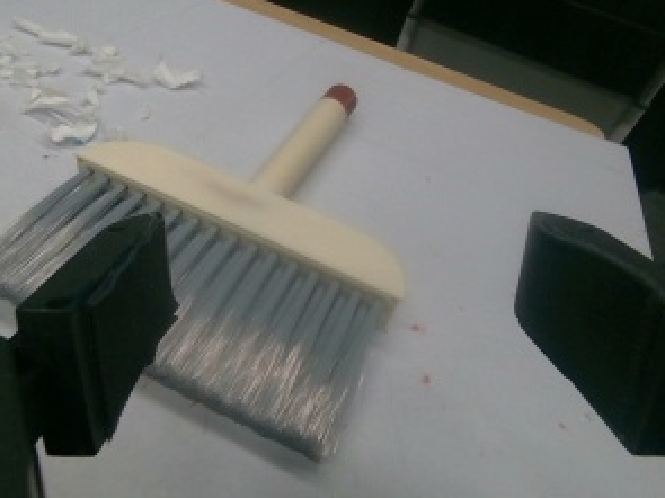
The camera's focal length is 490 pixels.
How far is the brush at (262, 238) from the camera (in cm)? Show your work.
Actual size ≈ 15.8 cm
Endpoints: (87, 148), (394, 306)
Size in the image = √((394 - 87)² + (306 - 148)²) = 345 px
Depth = focal length · actual size / size in the image = 490 · 15.8 / 345 = 22.4 cm
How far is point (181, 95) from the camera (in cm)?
32.6
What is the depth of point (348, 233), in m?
0.231
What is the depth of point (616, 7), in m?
1.404
